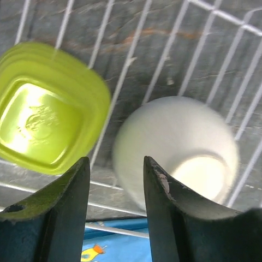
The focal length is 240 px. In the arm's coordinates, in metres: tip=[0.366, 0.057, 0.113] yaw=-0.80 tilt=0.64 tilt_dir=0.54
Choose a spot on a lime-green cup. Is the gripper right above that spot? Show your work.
Lime-green cup: pixel (41, 107)
Spot straight below the gripper: (100, 124)
Gap right in the image ≈ -0.046 m
Gap up in the image ≈ 0.031 m
Image right, in the arm's axes = (cos(yaw), sin(yaw)) = (cos(-0.80), sin(-0.80)) = (0.697, -0.717)
Image up, in the arm's axes = (-sin(yaw), cos(yaw)) = (0.717, 0.697)
Move = gap right × image right + gap up × image up = -0.046 × (0.697, -0.717) + 0.031 × (0.717, 0.697) = (-0.010, 0.055) m
New position = tip + move = (0.366, 0.057) + (-0.010, 0.055) = (0.356, 0.112) m
Length of the move = √((-0.010)² + 0.055²) = 0.056 m
Lined up (within 0.02 m)? 0.056 ≥ 0.02, so no
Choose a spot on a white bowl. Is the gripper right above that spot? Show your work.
White bowl: pixel (175, 145)
Spot straight below the gripper: (100, 124)
Gap right in the image ≈ 0.051 m
Gap up in the image ≈ -0.001 m
Image right, in the arm's axes = (cos(yaw), sin(yaw)) = (cos(-0.80), sin(-0.80)) = (0.697, -0.717)
Image up, in the arm's axes = (-sin(yaw), cos(yaw)) = (0.717, 0.697)
Move = gap right × image right + gap up × image up = 0.051 × (0.697, -0.717) + (-0.001) × (0.717, 0.697) = (0.035, -0.037) m
New position = tip + move = (0.366, 0.057) + (0.035, -0.037) = (0.401, 0.020) m
Length of the move = √(0.035² + (-0.037)²) = 0.051 m
Lined up (within 0.02 m)? 0.051 ≥ 0.02, so no
